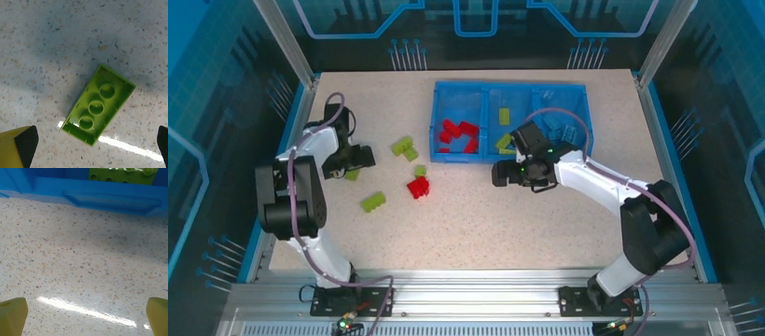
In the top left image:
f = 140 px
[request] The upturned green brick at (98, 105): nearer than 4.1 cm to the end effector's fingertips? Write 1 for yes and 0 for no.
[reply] 1
